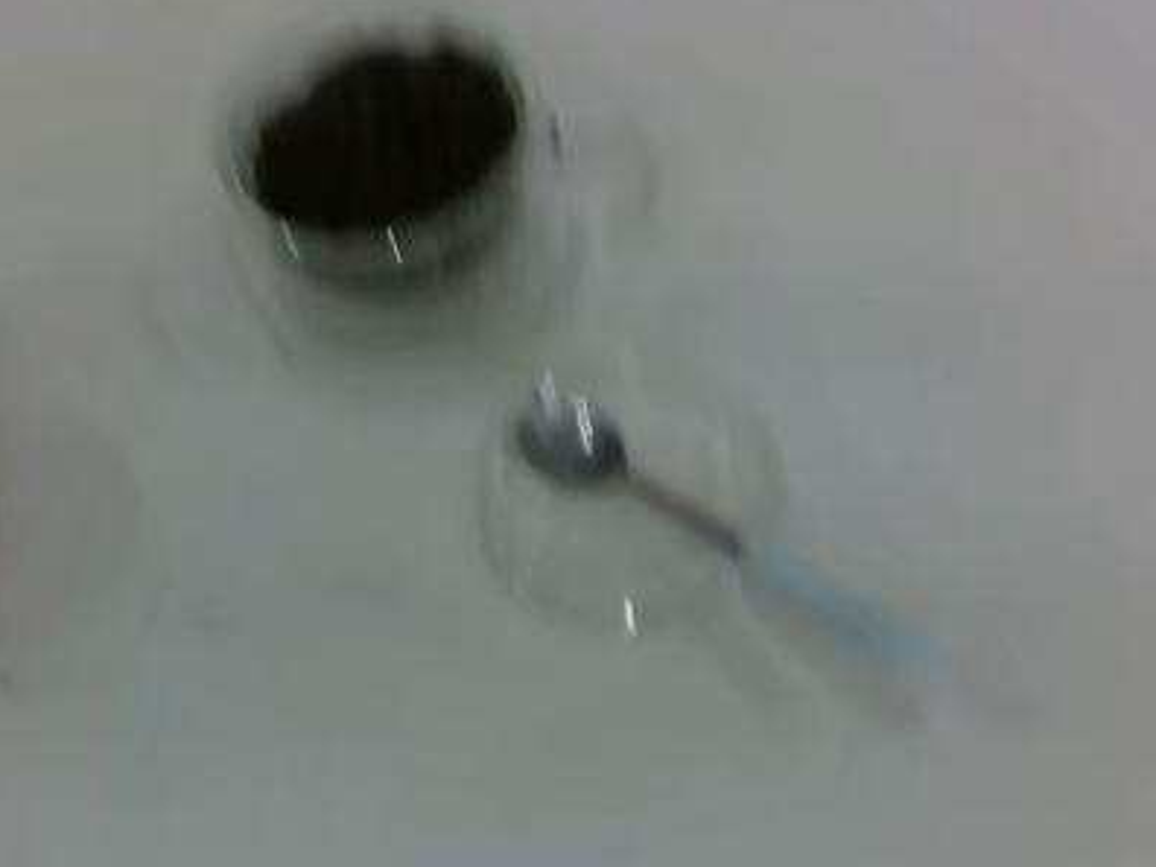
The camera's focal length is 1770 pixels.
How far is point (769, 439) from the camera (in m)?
0.49
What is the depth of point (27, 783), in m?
0.48
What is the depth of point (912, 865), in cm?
43.7
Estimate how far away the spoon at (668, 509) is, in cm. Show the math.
True size ≈ 12.7 cm
Endpoints: (523, 408), (894, 667)
Size in the image = √((894 − 523)² + (667 − 408)²) = 452 px
Depth = focal length × true size ÷ size in the image = 1770 × 12.7 ÷ 452 = 49.7 cm
